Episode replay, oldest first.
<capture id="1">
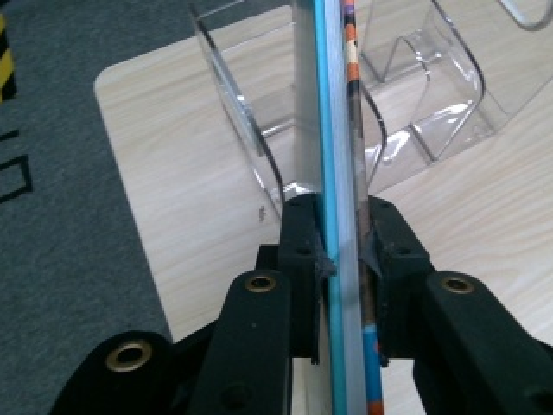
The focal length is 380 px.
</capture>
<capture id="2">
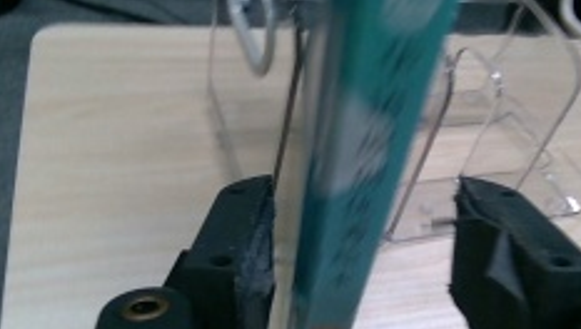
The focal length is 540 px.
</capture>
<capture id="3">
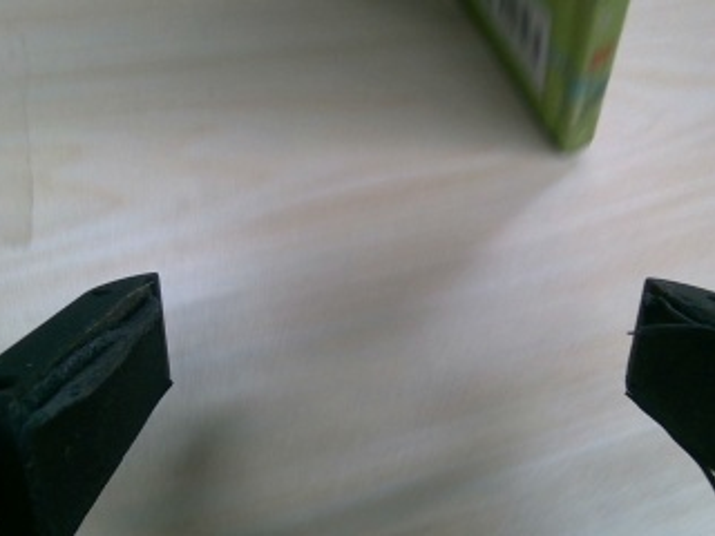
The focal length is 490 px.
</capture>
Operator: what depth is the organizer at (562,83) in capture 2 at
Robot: Roughly 11.0 in from the viewpoint.
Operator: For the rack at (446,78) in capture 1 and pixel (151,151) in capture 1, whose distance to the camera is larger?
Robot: Probably pixel (151,151) in capture 1.
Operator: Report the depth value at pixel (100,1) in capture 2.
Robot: 65.7 in.
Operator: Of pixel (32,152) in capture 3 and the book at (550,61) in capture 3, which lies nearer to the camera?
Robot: Pixel (32,152) in capture 3.
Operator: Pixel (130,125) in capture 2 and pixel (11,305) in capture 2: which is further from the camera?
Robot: My answer is pixel (130,125) in capture 2.
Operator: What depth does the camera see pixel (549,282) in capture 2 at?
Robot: Roughly 2.8 in from the viewpoint.
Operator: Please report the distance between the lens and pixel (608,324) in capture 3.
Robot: I'd say 5.2 in.
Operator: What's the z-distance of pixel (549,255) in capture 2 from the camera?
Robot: The camera is 3.0 in from pixel (549,255) in capture 2.
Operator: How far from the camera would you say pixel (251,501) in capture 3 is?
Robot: That's 3.9 in.
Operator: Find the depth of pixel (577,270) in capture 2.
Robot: Maybe 2.8 in.
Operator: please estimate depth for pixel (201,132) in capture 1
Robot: It's about 15.0 in away.
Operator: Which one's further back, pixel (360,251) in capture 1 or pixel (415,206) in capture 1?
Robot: Pixel (415,206) in capture 1 is further away.
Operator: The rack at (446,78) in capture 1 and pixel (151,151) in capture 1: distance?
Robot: They're about 10.9 in apart.
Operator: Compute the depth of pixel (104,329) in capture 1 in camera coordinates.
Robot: Close to 37.0 in.
